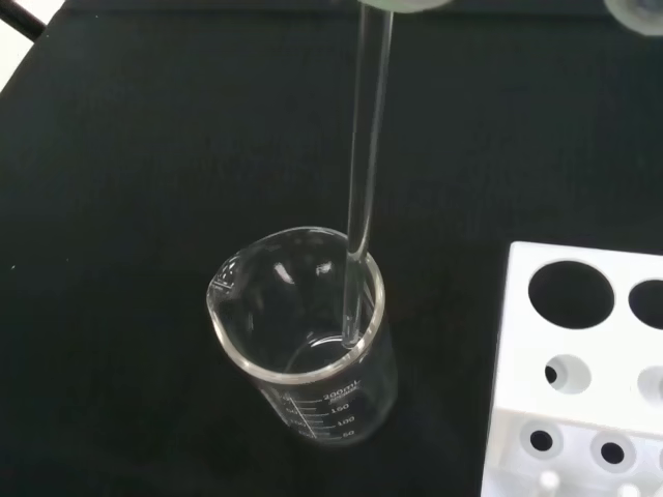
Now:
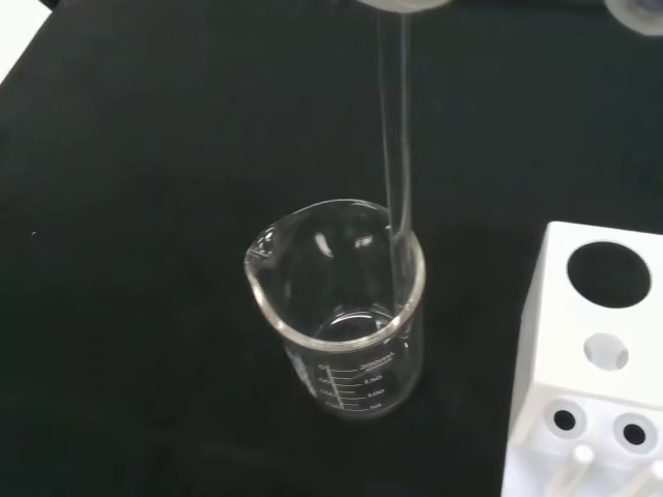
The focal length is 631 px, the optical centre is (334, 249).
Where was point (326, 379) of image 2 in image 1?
[293, 410]
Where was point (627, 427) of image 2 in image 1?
[605, 445]
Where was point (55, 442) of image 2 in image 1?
[31, 480]
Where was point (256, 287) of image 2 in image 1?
[216, 323]
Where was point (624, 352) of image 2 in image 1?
[587, 373]
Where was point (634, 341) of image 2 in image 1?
[596, 361]
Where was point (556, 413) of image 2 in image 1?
[533, 434]
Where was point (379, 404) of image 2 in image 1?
[352, 431]
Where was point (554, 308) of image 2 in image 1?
[516, 330]
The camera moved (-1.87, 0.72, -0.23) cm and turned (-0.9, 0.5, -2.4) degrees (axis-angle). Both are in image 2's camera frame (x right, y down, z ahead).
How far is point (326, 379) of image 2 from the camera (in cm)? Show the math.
Match in image 1: (293, 410)
Lens distortion: small
Without the rotation = (293, 410) rotated by (0.9, -0.5, 2.4) degrees = (281, 398)
Disparity in x = 281 − 326 = -45 px
Pixels from centre = 281 − 334 = -53 px
Depth = (focal length × move right − pixels from centre × move ahead) ÷ disparity = (631 × (-1.87) − (-53) × (-0.23)) ÷ (-45) = (-1179.97 − 12.19) ÷ (-45) = -1192.16 ÷ (-45) = 26.5 cm
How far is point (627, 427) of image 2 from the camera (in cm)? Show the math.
Match in image 1: (605, 445)
Lens distortion: small
Without the rotation = (605, 445) rotated by (0.9, -0.5, 2.4) degrees = (589, 444)
Disparity in x = 589 − 627 = -38 px
Pixels from centre = 589 − 334 = 255 px
Depth = (focal length × move right − pixels from centre × move ahead) ÷ disparity = (631 × (-1.87) − 255 × (-0.23)) ÷ (-38) = (-1179.97 − (-58.65)) ÷ (-38) = -1121.32 ÷ (-38) = 29.5 cm
